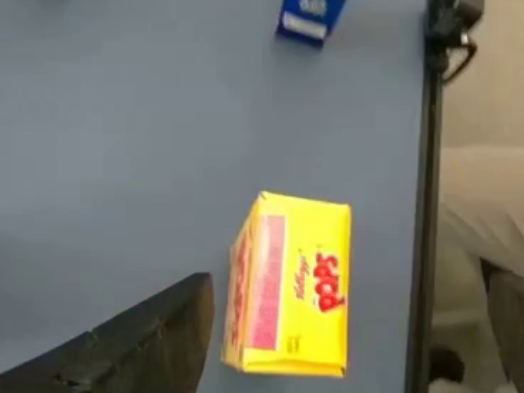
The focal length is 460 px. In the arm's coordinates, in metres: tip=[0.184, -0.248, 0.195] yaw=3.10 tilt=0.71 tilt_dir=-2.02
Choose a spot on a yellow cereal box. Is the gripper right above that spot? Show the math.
Yellow cereal box: at (286, 316)
Spot straight below the gripper: (278, 313)
Gap right in the picture ~ 0.003 m
Gap up in the picture ~ -0.001 m
Picture right, in the arm's axes = (cos(yaw), sin(yaw)) = (cos(3.10), sin(3.10)) = (-0.999, 0.042)
Picture up, in the arm's axes = (-sin(yaw), cos(yaw)) = (-0.042, -0.999)
Move = gap right * picture right + gap up * picture up = 0.003 * (-0.999, 0.042) + (-0.001) * (-0.042, -0.999) = (-0.003, 0.001) m
Target = tip + move = (0.184, -0.248) + (-0.003, 0.001) = (0.181, -0.247) m
Length of the move = sqrt((-0.003)**2 + 0.001**2) = 0.003 m
Lined up (within 0.02 m)? 0.003 < 0.02, so yes
